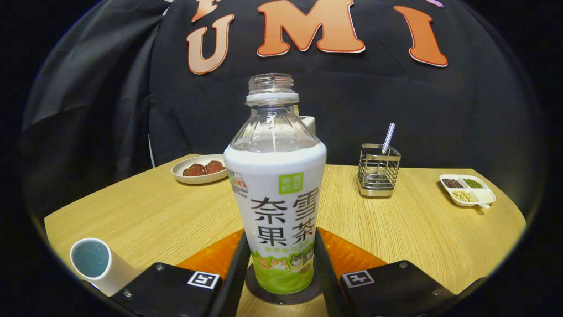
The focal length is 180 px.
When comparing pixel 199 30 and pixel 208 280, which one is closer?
pixel 208 280

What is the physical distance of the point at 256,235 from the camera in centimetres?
10.2

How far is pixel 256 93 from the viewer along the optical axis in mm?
88

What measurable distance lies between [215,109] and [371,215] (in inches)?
25.66

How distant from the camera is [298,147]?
84 mm

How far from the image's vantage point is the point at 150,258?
152 mm

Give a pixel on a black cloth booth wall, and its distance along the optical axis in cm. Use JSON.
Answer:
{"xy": [366, 99], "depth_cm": 43.6}

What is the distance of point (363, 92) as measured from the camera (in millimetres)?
431

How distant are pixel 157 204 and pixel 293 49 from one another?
1.903 feet

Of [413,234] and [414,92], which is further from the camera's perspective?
[414,92]

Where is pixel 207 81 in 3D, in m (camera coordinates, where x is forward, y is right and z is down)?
(0.623, -0.299, -0.355)

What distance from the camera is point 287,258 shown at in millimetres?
104

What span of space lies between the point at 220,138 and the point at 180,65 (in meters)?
0.483

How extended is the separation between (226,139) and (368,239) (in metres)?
0.627

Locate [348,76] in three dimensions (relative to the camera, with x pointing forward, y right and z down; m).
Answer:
(0.430, 0.186, -0.259)

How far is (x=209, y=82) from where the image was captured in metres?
0.620

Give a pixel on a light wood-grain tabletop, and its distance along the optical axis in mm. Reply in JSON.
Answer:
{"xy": [421, 226], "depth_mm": 165}

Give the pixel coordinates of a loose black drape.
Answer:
[89, 88]

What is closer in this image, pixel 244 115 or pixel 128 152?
pixel 244 115

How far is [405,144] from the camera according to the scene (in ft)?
1.419
